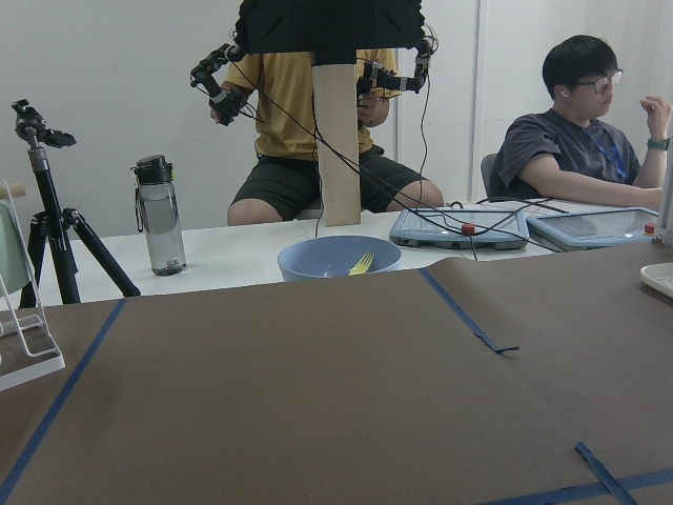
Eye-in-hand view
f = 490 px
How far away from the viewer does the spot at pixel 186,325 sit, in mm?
553 millimetres

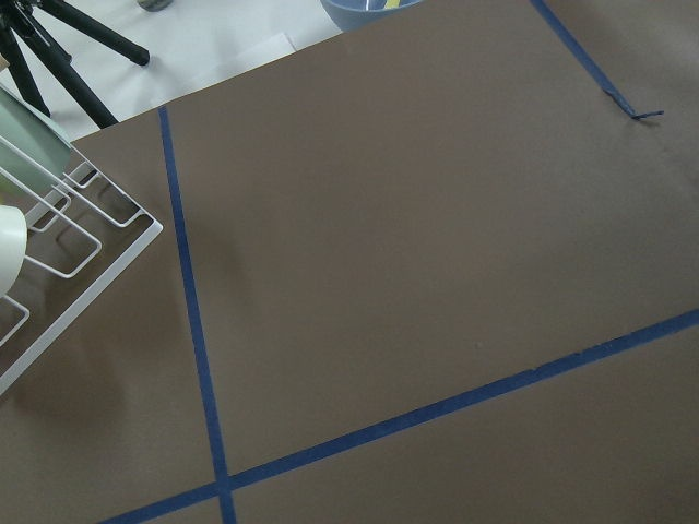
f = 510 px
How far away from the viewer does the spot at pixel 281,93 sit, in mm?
517 millimetres

